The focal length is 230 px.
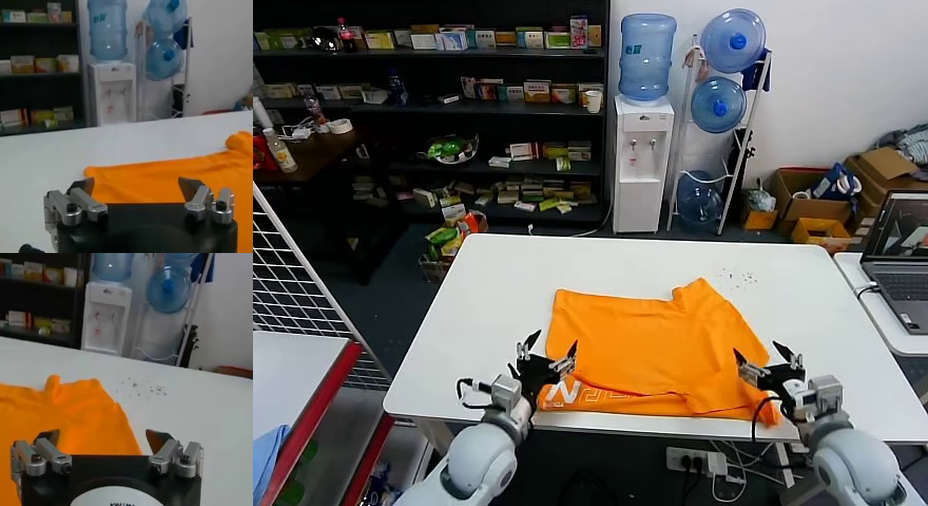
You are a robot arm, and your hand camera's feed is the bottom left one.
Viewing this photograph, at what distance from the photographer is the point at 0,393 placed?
1.307ft

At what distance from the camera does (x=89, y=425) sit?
14.91 inches

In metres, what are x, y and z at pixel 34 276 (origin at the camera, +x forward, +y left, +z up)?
(1.606, 0.695, 0.774)

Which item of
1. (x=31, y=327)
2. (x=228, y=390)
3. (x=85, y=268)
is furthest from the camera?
(x=31, y=327)

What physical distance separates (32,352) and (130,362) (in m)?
0.274

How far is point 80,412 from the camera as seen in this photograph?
15.77 inches

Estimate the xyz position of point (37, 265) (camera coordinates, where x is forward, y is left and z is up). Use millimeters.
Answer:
(1580, 657, 842)

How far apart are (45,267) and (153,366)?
4.741 feet

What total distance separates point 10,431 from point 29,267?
164.5 centimetres

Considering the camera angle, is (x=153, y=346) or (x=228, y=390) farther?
(x=153, y=346)

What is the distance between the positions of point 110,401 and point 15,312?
1.658m

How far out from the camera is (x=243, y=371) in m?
2.027

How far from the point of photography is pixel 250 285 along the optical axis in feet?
5.789

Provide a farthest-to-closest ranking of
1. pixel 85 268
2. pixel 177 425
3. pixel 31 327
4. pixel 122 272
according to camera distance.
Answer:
1. pixel 31 327
2. pixel 85 268
3. pixel 122 272
4. pixel 177 425

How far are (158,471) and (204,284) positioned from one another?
1.856m

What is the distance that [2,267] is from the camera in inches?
63.84

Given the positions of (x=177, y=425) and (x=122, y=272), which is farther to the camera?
(x=122, y=272)

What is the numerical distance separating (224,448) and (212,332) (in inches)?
66.22

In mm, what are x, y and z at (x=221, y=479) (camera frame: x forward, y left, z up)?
(336, -130, -140)

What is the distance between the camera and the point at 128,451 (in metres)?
0.344

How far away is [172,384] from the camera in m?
0.567

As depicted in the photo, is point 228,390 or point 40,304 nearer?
point 228,390

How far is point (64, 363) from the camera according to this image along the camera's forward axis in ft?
1.849
